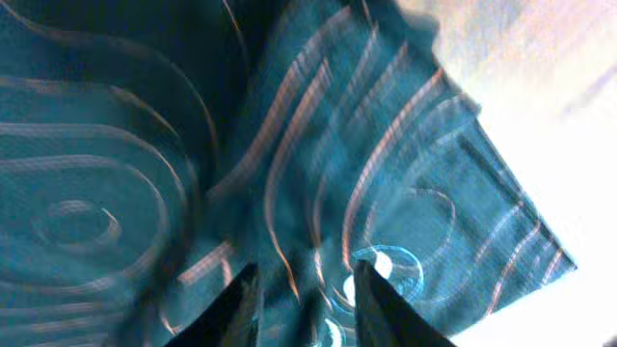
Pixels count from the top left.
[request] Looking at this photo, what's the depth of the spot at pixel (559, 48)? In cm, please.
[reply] approximately 10.8 cm
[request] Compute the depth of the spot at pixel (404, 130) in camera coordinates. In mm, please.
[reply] approximately 116 mm
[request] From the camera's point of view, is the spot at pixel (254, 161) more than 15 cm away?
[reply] no
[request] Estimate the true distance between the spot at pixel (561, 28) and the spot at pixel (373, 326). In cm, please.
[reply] approximately 11.7 cm
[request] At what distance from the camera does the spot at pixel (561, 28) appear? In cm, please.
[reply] approximately 10.6 cm
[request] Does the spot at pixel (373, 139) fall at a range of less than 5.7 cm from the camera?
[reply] no
